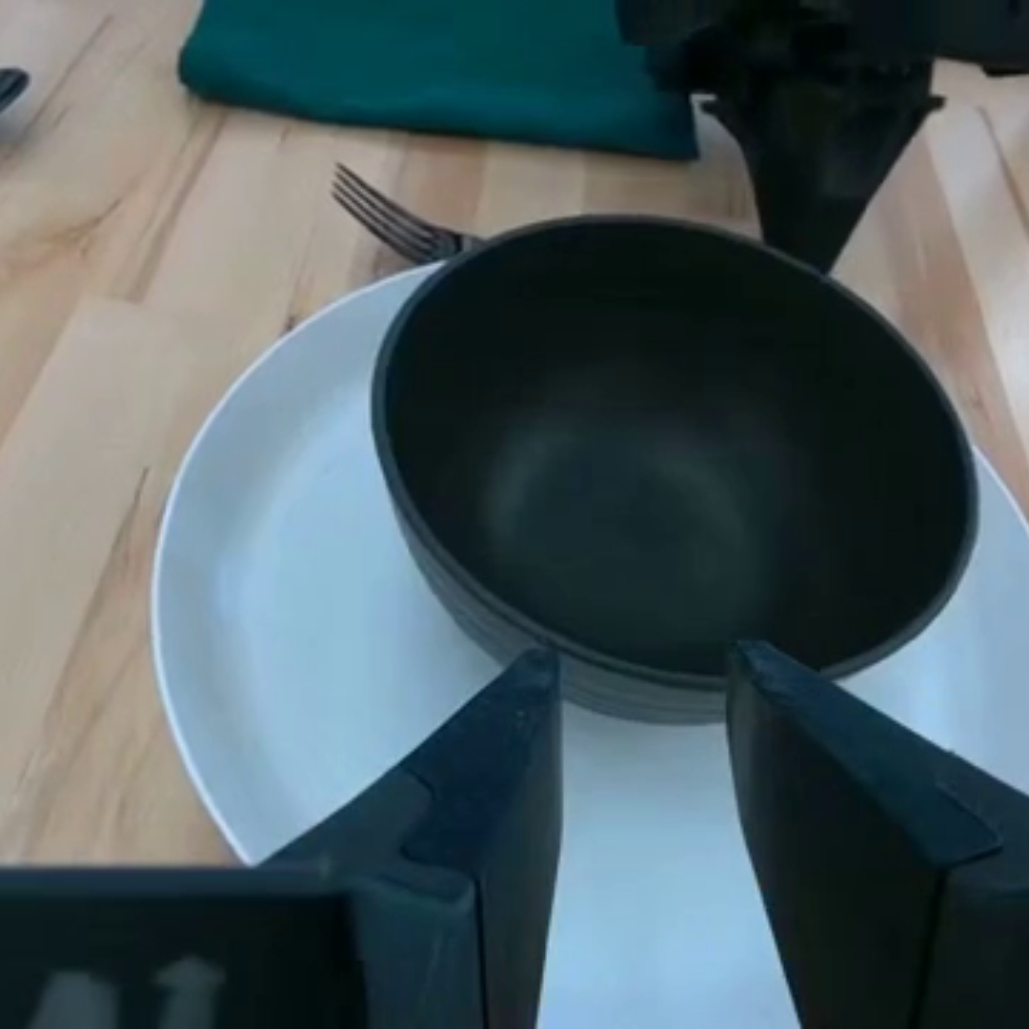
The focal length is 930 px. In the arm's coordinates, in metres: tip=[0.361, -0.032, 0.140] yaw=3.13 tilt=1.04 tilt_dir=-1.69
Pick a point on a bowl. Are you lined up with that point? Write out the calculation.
Bowl: at (675, 458)
Going straight down, the gripper lands at: (497, 981)
Offset right in the picture ≈ 0.047 m
Offset up in the picture ≈ 0.147 m
Picture right, in the arm's axes = (cos(yaw), sin(yaw)) = (cos(3.13), sin(3.13)) = (-1.000, 0.012)
Picture up, in the arm's axes = (-sin(yaw), cos(yaw)) = (-0.012, -1.000)
Move = offset right × picture right + offset up × picture up = 0.047 × (-1.000, 0.012) + 0.147 × (-0.012, -1.000) = (-0.049, -0.146) m
Goal = tip + move = (0.361, -0.032) + (-0.049, -0.146) = (0.312, -0.178) m
Distance to move = √((-0.049)² + (-0.146)²) = 0.154 m
Lined up (within 0.02 m)? 0.154 ≥ 0.02, so no
